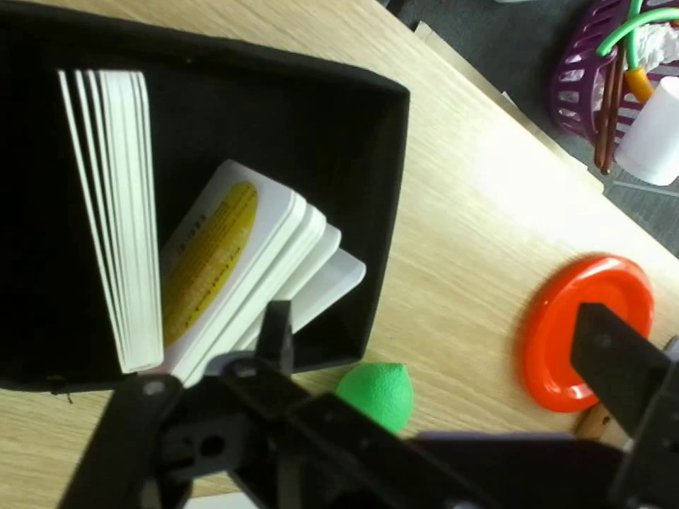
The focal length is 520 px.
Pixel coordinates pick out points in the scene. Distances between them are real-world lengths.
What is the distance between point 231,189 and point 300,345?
0.096 m

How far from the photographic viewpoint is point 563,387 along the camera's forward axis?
436 millimetres

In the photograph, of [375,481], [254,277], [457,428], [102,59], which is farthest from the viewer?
[457,428]

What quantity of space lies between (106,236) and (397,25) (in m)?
0.204

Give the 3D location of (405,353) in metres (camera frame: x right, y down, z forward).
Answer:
(0.046, 0.069, 0.360)

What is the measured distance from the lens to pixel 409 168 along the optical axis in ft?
1.040

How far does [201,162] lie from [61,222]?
0.070 meters

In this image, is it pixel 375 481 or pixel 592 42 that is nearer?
pixel 375 481

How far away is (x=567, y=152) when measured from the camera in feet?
2.209

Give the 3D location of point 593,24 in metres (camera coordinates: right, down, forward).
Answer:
(0.292, -0.265, 0.598)

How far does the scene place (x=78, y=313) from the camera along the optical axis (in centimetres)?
25.7

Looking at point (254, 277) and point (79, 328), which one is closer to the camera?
point (254, 277)

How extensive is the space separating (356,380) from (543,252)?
0.580ft

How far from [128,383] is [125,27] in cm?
13.2

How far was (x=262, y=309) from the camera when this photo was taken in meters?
0.190

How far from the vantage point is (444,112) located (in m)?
0.314

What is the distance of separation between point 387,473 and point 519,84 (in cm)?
61.2

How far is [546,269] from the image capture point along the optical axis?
1.280 ft

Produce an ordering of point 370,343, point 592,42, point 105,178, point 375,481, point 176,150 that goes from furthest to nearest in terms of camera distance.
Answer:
1. point 592,42
2. point 370,343
3. point 176,150
4. point 105,178
5. point 375,481

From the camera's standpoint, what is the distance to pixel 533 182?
359 mm

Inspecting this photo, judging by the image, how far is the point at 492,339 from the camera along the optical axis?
15.42 inches

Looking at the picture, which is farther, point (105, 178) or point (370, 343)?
point (370, 343)

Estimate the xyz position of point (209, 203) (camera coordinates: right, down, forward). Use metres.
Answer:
(-0.060, -0.024, 0.242)
